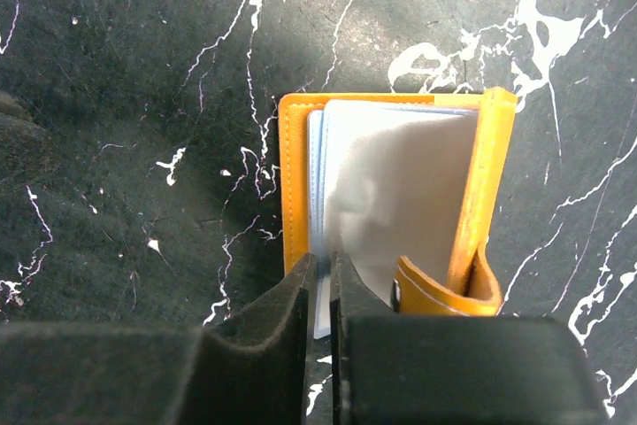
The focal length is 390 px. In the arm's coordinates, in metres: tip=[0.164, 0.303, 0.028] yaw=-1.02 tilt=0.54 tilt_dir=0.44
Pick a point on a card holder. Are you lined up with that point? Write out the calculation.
Card holder: pixel (458, 278)
Going straight down, the gripper lands at: (321, 246)
Error right in the picture ≈ 0.042 m
Error up in the picture ≈ 0.007 m (as if seen from straight overhead; perspective puts the point's pixel below the landing spot)
Picture right, in the arm's axes = (cos(yaw), sin(yaw)) = (cos(-1.02), sin(-1.02)) = (0.523, -0.852)
Picture up, in the arm's axes = (-sin(yaw), cos(yaw)) = (0.852, 0.523)
Move = error right × picture right + error up × picture up = 0.042 × (0.523, -0.852) + 0.007 × (0.852, 0.523) = (0.028, -0.032) m
Target = tip + move = (0.164, 0.303) + (0.028, -0.032) = (0.192, 0.271) m
Distance to move = √(0.028² + (-0.032)²) = 0.043 m
Lined up (within 0.02 m)? 0.043 ≥ 0.02, so no
